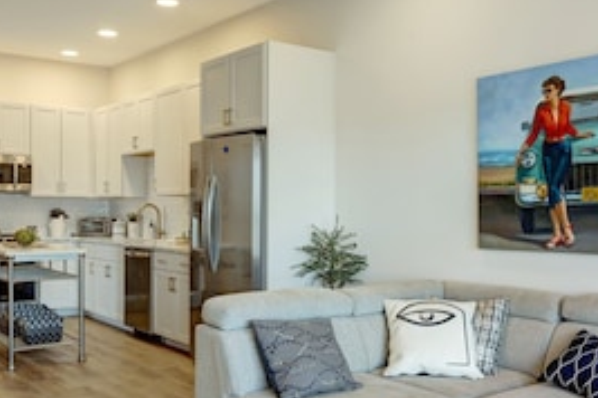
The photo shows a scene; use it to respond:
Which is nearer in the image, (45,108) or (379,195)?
(379,195)

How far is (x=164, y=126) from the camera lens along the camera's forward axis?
648 cm

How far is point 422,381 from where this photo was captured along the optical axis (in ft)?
10.8

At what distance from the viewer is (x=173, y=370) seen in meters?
5.17

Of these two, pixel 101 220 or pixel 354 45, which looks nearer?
pixel 354 45

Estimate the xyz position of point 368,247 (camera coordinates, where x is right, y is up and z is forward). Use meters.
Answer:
(0.45, -0.31, 4.62)

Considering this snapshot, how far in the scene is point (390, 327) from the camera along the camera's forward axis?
357 cm

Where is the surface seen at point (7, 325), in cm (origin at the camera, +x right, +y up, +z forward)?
(-225, -98, 554)

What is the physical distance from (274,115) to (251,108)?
21 cm

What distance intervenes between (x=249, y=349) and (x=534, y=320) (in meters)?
1.37

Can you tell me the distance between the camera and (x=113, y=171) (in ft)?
24.7

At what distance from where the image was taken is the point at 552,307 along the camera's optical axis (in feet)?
11.1

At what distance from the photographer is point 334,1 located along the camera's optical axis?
490cm

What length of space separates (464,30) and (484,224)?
43.4 inches

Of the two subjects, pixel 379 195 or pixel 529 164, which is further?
pixel 379 195

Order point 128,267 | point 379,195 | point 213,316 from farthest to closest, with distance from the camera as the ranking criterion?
point 128,267 → point 379,195 → point 213,316

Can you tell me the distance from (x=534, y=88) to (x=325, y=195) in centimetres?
169

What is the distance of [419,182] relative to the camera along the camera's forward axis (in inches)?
168

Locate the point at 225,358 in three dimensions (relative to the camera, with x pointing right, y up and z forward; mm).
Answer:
(-324, -704, 3140)

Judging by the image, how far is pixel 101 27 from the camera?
6345mm

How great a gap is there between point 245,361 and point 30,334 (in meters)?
2.93

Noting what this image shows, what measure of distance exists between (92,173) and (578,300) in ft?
18.9

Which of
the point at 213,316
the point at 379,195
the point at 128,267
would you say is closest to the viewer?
the point at 213,316
